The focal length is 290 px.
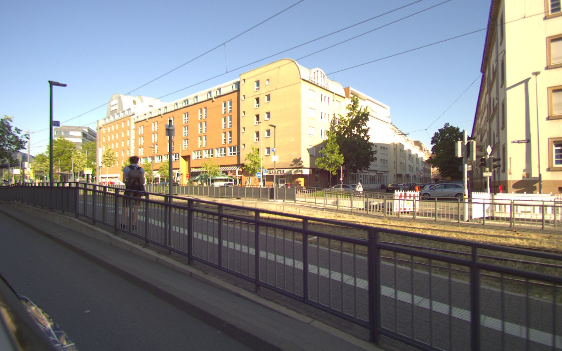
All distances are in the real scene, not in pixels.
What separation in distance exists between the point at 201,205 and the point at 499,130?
83.6ft

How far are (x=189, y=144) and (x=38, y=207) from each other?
51.3 meters

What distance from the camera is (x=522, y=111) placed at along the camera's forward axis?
19190 millimetres

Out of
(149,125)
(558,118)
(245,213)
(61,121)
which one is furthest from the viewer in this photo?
(149,125)

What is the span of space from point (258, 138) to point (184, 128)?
26.2m

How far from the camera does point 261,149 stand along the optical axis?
46.5 m

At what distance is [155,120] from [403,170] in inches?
2518

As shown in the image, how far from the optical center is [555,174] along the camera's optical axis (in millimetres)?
18074

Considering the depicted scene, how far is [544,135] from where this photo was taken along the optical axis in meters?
18.5

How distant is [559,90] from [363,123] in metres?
25.9

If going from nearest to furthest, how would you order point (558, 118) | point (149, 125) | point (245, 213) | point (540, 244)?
point (540, 244), point (245, 213), point (558, 118), point (149, 125)

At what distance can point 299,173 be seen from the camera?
4164 centimetres

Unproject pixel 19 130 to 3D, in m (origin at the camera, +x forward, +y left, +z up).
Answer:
(21.54, 18.96, 3.19)

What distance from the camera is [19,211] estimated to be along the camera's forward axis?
13.2 metres

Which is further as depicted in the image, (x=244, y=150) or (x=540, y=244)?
(x=244, y=150)

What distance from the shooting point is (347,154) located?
135 ft

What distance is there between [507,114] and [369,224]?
16.4 m

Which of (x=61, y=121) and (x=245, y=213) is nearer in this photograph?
(x=61, y=121)

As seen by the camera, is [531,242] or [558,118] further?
[558,118]

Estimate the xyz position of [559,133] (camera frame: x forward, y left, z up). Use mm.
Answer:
(18017, -17454, 2481)

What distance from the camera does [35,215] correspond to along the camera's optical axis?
35.3ft

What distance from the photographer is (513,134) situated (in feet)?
64.0

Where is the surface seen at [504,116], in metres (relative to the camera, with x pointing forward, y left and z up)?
(21.89, -17.07, 4.22)
